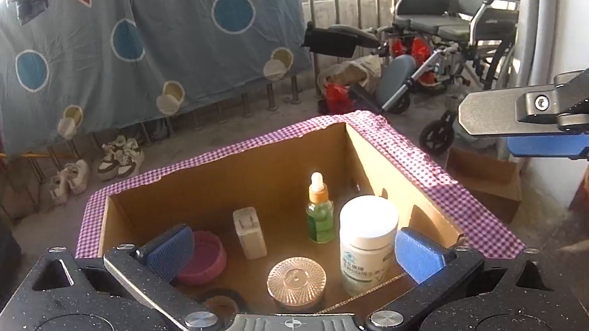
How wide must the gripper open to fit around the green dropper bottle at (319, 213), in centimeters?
I'd put it at 2.9 centimeters.

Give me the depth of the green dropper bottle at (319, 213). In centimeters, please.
32.5 centimeters, roughly.

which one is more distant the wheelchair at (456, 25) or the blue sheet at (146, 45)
The blue sheet, I'd say.

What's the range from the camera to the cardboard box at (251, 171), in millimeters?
I'd estimate 361 millimeters.

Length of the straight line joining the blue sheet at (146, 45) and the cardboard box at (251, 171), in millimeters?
1188 millimeters or so.

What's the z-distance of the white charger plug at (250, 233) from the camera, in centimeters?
32.0 centimeters from the camera.

